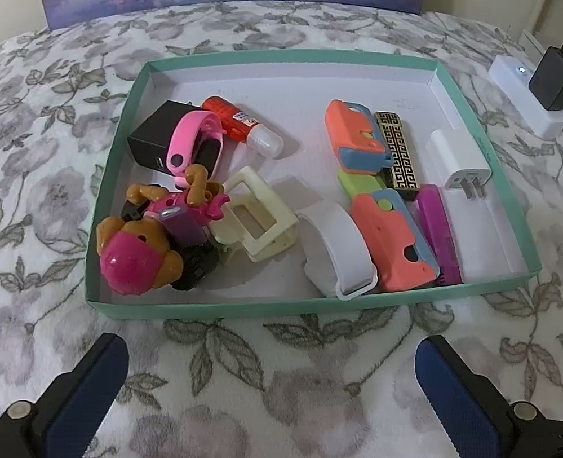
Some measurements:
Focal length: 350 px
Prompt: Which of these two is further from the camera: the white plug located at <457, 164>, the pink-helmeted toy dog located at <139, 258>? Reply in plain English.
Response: Of the two, the white plug located at <457, 164> and the pink-helmeted toy dog located at <139, 258>, the farther is the white plug.

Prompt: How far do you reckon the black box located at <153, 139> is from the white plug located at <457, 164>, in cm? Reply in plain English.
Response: The distance of the black box located at <153, 139> from the white plug located at <457, 164> is about 22.0 cm.

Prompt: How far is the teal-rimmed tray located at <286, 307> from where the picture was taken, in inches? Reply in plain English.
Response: The depth of the teal-rimmed tray located at <286, 307> is 7.3 in.

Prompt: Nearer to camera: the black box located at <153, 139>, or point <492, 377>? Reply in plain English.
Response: From the camera's viewpoint, the closer of the black box located at <153, 139> and point <492, 377> is point <492, 377>.

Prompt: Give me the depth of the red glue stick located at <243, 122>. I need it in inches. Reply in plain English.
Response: The red glue stick located at <243, 122> has a depth from the camera of 9.7 in.

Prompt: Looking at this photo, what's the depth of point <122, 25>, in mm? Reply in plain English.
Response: The distance between the lens and point <122, 25> is 388 mm.

